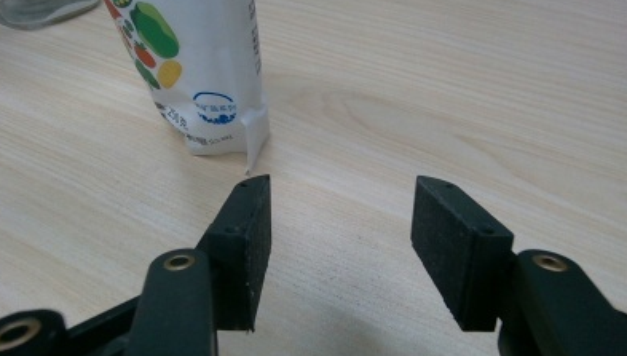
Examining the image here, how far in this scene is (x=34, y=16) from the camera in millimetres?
253

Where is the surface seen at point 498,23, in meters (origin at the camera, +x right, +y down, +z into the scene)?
(0.157, -0.131, 0.293)

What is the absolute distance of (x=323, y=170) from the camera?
0.175 m

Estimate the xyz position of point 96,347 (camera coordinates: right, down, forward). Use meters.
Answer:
(-0.038, 0.030, 0.060)

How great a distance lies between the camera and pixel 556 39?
0.280 meters

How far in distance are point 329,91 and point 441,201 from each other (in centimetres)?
14.7

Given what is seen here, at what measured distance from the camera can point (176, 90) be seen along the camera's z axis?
13.8cm

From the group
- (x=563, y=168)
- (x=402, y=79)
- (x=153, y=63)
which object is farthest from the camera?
(x=402, y=79)

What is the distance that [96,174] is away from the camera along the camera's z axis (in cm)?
16.7

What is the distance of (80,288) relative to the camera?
131 millimetres

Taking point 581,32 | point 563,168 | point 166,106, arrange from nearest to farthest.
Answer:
point 166,106
point 563,168
point 581,32

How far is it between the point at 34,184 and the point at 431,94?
22.1 centimetres

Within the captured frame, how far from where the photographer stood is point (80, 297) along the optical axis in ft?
0.423

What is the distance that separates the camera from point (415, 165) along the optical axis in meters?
0.180

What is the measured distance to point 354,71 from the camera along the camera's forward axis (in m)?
0.233

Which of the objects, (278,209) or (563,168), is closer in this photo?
(278,209)

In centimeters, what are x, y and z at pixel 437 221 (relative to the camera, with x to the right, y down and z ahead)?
(3.1, 1.1, 8.6)

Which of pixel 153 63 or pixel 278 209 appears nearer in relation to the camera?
pixel 153 63

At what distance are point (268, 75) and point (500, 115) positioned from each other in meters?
0.146

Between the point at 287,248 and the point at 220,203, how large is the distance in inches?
1.52

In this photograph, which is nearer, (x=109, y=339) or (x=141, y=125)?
(x=109, y=339)

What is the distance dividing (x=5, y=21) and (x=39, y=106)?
11.1 centimetres

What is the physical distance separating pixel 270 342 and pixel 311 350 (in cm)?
1.5
